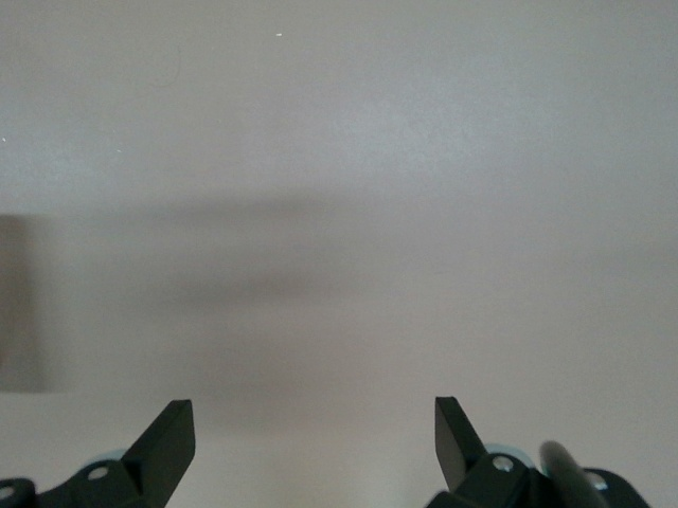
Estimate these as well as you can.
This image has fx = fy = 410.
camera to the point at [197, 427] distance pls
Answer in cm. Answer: About 58 cm.
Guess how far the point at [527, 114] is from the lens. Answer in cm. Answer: About 49 cm.
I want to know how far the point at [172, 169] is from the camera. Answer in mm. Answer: About 508 mm.
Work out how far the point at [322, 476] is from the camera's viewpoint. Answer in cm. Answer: About 60 cm.
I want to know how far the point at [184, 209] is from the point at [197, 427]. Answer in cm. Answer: About 31 cm.
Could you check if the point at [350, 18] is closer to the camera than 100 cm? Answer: Yes.
